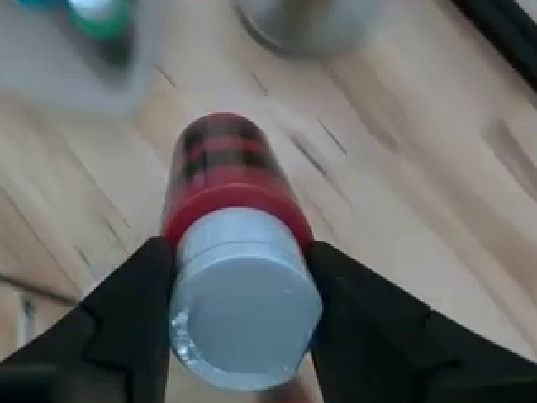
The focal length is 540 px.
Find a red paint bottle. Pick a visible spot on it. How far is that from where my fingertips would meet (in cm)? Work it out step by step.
Where the fingertips would meet: at (242, 262), depth ≈ 10.9 cm
Red paint bottle: at (245, 299), depth ≈ 8.7 cm
Forward = object depth − fingertip depth = 8.7 − 10.9 = -2.2 cm
Right of the fingertips ≈ -0.2 cm
Down from the fingertips ≈ 0.2 cm
Straight-line distance = √(forward² + right² + down²) = √((-2.2)² + (-0.2)² + 0.2²) = 2.2 cm
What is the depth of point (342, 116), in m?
0.364
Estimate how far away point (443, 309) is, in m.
0.346
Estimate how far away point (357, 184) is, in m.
0.358
